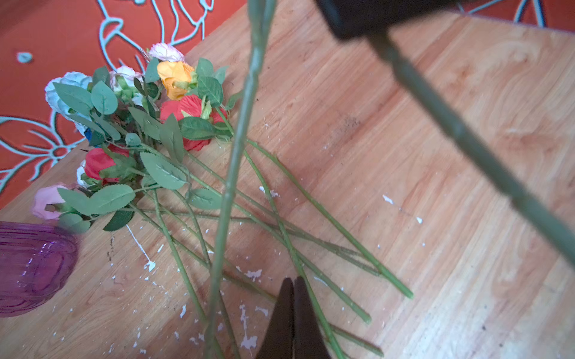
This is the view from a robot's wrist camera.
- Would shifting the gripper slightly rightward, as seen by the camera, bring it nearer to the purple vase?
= no
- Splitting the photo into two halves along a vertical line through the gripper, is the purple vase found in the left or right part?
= left
